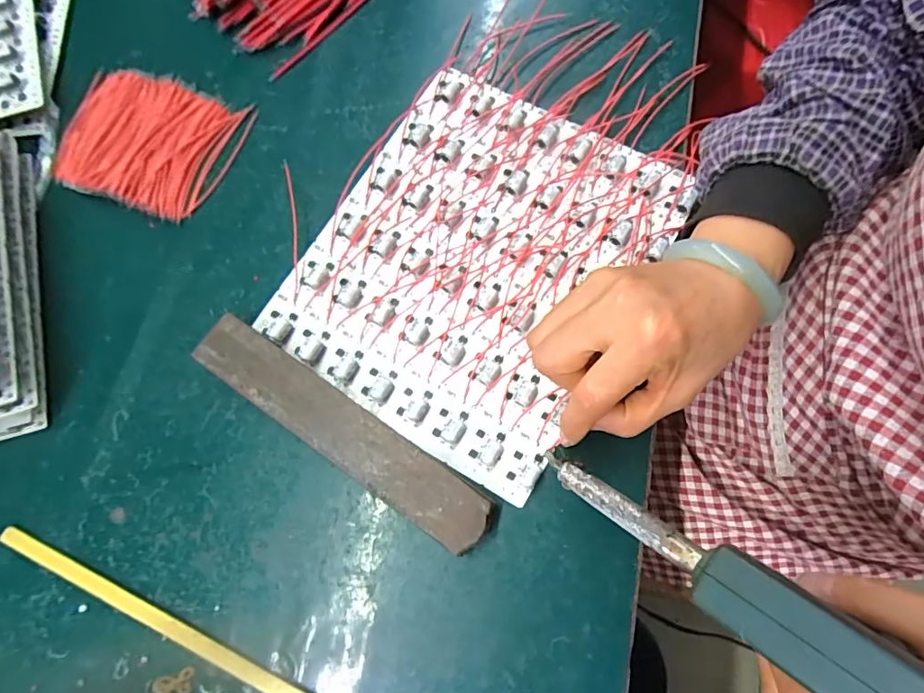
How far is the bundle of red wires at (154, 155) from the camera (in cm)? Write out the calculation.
Endpoints: (72, 118), (228, 171)
Actual size ≈ 11.3 cm
Apparent size = √((228 − 72)² + (171 − 118)²) = 165 px
Focal length ≈ 510 px
Depth = focal length × actual size / apparent size = 510 × 11.3 / 165 = 34.9 cm
